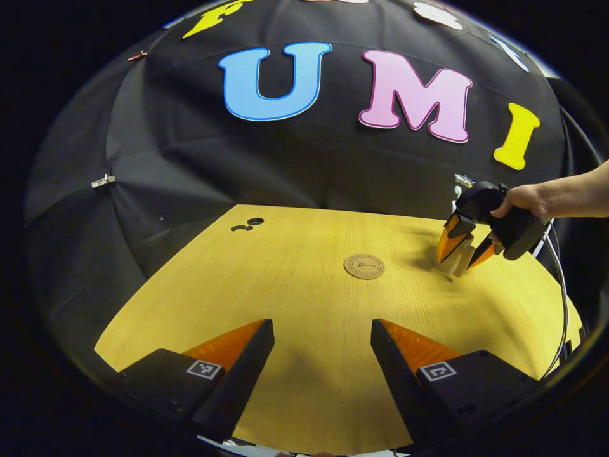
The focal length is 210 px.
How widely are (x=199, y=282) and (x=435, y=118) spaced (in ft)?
2.488

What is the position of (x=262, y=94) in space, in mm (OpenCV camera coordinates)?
(-130, -422, 444)

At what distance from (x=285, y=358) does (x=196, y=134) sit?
2.291 feet

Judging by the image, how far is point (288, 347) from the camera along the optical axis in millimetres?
237

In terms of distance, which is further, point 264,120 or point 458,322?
point 264,120

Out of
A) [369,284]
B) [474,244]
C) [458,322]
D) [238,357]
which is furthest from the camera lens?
[474,244]

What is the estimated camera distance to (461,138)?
420mm

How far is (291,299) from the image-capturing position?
1.079ft

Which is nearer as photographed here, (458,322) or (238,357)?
(238,357)

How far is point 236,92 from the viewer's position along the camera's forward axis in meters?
0.439

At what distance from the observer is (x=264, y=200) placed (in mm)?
681

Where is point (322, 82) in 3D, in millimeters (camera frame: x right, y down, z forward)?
(35, -448, 414)

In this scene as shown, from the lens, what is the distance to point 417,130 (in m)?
0.454

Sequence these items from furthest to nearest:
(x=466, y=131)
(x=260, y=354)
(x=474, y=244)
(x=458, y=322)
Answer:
(x=474, y=244) > (x=466, y=131) > (x=458, y=322) > (x=260, y=354)

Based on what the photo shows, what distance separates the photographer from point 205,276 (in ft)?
1.231

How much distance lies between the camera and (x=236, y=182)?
0.641 metres

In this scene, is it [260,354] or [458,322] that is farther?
[458,322]

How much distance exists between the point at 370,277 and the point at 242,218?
441 millimetres

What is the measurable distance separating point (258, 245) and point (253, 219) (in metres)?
0.156

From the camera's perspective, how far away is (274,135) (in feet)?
1.750

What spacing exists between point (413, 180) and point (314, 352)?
23.14 inches

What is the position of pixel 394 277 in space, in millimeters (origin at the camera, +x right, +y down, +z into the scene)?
(182, 112, 372)

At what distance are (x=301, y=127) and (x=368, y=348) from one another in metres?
0.595
